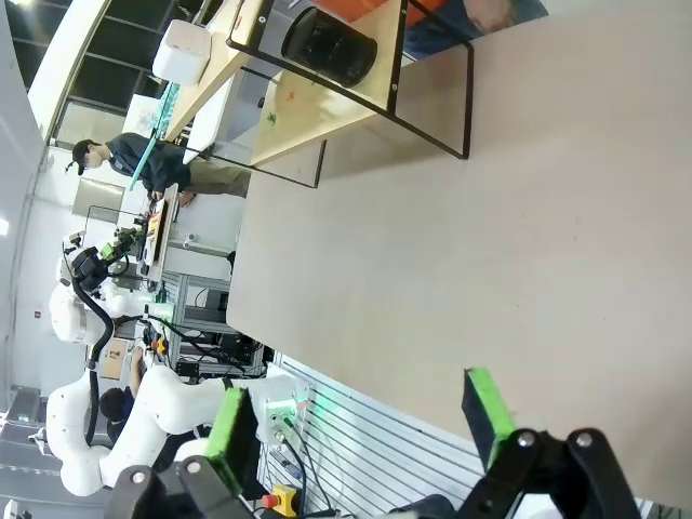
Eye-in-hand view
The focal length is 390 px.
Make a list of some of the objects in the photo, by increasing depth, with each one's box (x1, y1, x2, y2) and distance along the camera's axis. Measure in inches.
- black cylindrical container: [281, 6, 377, 88]; 17.8 in
- white plastic box: [152, 19, 211, 85]; 18.1 in
- cardboard box: [101, 340, 129, 381]; 107.4 in

